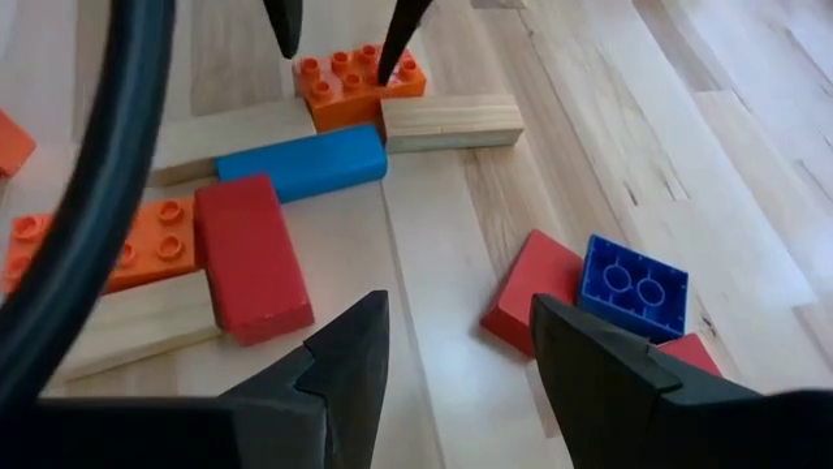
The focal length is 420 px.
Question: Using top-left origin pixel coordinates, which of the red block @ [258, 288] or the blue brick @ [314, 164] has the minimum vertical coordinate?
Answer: The blue brick.

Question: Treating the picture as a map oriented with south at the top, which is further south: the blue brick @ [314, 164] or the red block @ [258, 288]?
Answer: The blue brick.

